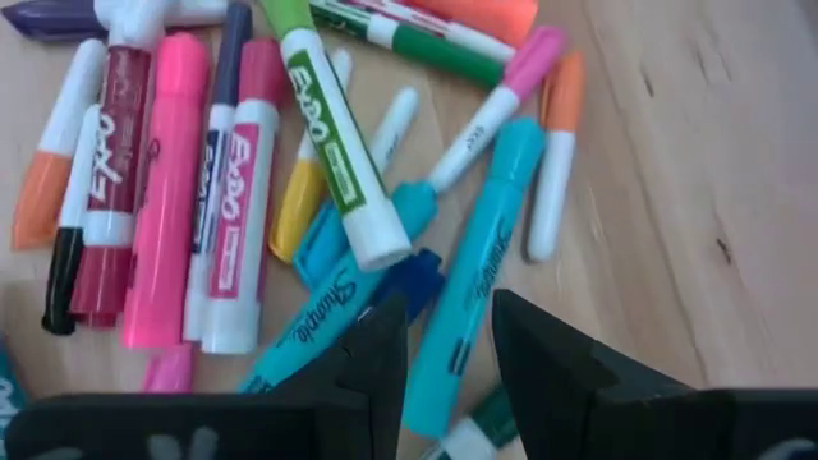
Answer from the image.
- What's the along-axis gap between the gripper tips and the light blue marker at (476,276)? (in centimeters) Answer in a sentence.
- Along the gripper's pointing direction, the light blue marker at (476,276) lies ahead of the fingertips by 3.5 cm.
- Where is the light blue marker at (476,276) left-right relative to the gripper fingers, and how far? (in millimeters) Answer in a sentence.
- Compared with the fingertips, the light blue marker at (476,276) sits off to the side by 12 mm right.
